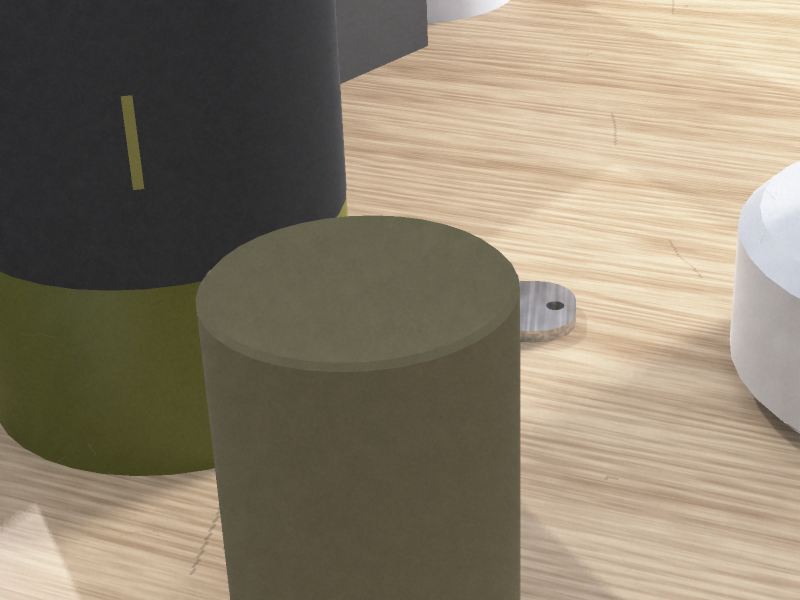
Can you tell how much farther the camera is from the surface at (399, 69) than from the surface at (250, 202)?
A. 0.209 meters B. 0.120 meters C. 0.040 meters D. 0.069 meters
A
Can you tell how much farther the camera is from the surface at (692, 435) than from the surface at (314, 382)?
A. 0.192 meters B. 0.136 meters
B
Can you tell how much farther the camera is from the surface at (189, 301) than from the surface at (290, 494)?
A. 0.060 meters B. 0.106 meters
B
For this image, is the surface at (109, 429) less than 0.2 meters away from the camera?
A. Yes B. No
B
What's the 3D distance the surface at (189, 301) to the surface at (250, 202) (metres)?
0.021 meters.
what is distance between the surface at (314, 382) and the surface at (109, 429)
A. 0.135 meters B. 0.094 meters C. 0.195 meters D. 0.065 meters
A
